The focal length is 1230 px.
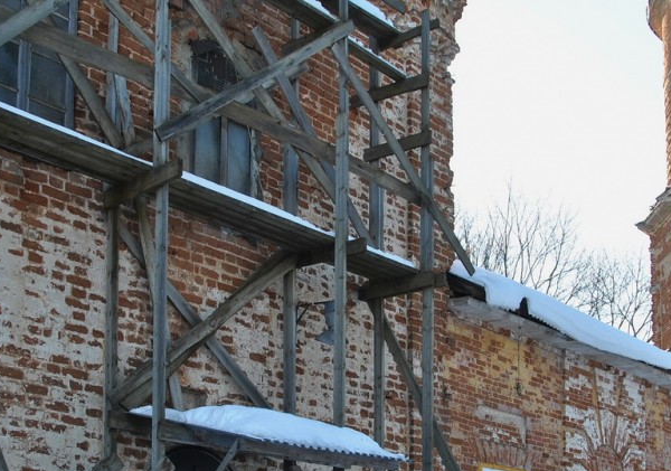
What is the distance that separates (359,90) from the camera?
10.2 metres

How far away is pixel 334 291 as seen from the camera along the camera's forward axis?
31.0 feet

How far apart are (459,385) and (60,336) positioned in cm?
520

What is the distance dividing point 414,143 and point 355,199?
762mm

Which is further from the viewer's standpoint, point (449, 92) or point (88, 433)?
point (449, 92)

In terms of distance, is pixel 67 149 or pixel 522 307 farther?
pixel 522 307

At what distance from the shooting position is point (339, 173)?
381 inches

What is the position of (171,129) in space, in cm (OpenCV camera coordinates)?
(-108, -70, 826)

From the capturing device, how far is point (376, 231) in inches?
451

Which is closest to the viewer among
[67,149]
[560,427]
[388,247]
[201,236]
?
[67,149]

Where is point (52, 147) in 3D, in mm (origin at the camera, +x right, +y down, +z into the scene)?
(-1839, -570, 8134)

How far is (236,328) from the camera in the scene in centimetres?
978

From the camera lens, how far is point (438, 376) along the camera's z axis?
1215cm

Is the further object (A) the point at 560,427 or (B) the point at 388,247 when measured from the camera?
(A) the point at 560,427

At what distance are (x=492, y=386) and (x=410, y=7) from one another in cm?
403

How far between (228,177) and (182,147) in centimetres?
61

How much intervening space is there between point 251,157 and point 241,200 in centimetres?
142

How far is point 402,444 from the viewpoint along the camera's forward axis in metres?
11.5

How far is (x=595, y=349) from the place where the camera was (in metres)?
14.3

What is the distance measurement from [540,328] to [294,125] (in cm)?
411

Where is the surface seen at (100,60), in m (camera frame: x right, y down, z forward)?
(-1.55, -1.14, 8.26)

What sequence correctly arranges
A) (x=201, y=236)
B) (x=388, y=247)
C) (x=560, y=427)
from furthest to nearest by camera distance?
(x=560, y=427)
(x=388, y=247)
(x=201, y=236)

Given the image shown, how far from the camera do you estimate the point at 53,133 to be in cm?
787
